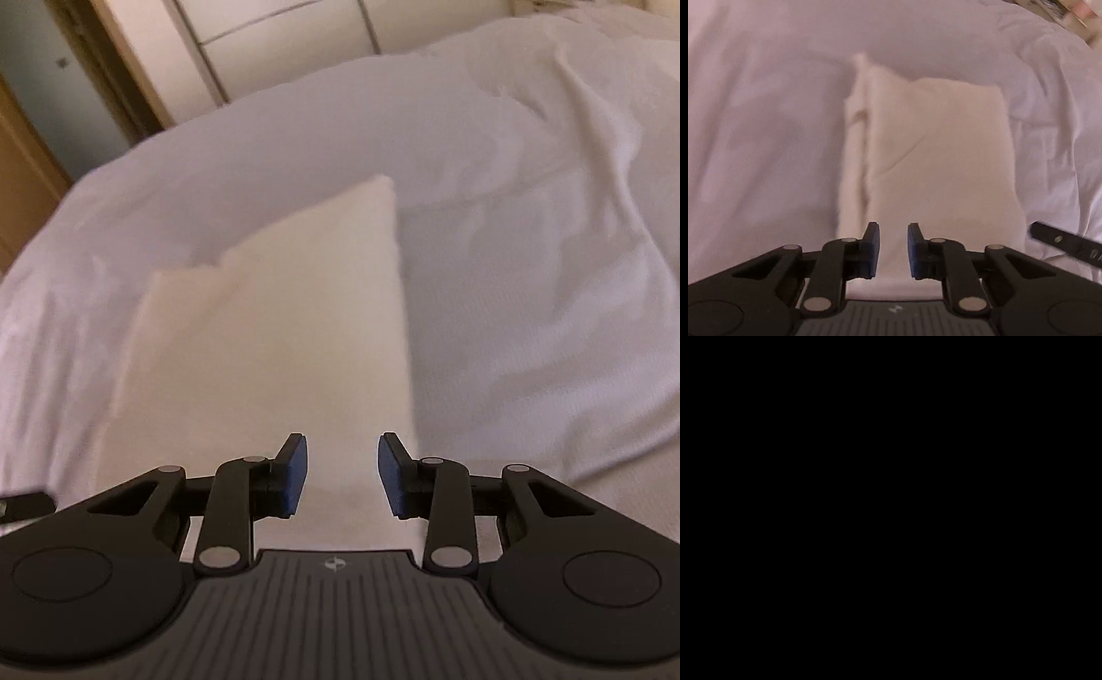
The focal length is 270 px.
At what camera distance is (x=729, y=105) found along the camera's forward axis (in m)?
0.237

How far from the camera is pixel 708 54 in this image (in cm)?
23.7

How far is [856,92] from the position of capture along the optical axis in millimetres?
315

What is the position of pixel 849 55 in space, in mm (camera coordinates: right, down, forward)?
(-65, -160, 350)

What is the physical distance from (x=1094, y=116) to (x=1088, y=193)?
234 millimetres

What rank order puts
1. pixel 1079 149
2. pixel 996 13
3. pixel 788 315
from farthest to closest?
pixel 996 13
pixel 1079 149
pixel 788 315

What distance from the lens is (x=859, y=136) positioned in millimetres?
282

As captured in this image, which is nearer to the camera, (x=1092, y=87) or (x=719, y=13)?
(x=719, y=13)

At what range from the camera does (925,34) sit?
466 millimetres

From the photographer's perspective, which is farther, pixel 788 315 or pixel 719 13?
pixel 719 13

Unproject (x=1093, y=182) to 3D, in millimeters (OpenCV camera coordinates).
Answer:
(406, 31, 432)

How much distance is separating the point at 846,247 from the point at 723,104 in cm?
23.3

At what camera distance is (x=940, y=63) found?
433mm

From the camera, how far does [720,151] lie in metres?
0.208

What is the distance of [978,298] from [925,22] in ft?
1.819

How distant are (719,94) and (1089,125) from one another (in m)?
0.708

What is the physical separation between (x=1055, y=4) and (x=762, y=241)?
1773mm

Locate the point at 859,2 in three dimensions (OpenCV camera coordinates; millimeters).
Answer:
(-70, -320, 439)

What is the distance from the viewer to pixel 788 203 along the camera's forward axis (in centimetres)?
22.0

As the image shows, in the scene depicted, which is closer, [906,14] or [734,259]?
[734,259]

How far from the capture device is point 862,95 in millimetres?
311

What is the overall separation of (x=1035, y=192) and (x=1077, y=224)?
11.9 cm

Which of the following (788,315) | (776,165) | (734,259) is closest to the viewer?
(788,315)
